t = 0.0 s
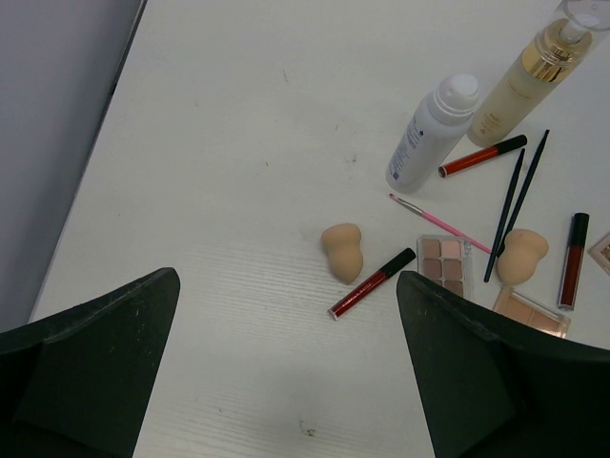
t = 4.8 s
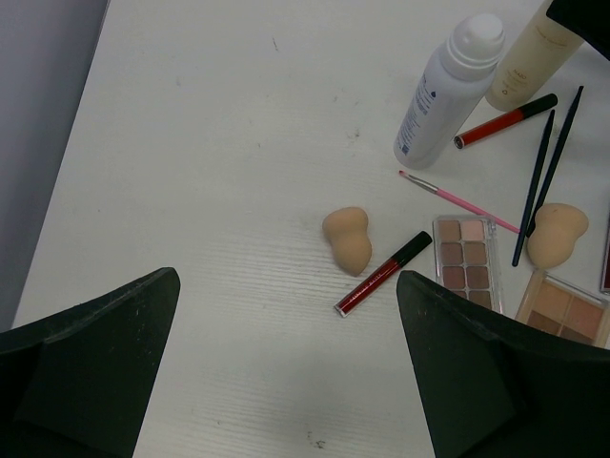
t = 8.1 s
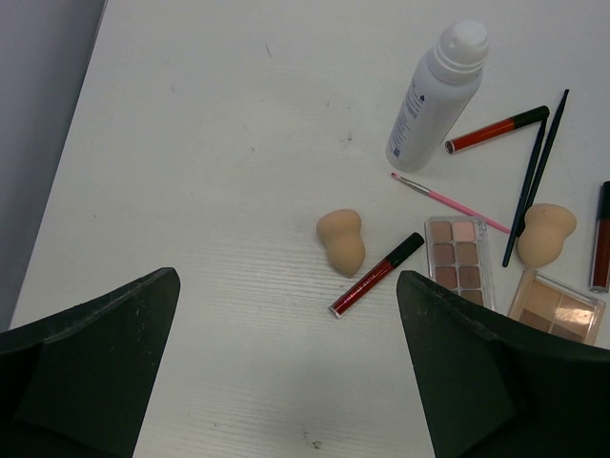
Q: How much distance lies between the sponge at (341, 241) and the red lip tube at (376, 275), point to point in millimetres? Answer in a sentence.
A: It comes to 44 millimetres.
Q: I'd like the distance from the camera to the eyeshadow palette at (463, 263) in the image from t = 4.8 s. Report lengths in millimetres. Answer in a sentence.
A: It's roughly 323 millimetres from the lens.
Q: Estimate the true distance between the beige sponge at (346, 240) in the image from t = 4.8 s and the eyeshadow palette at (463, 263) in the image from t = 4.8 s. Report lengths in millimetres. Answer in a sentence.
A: I'd say 107 millimetres.
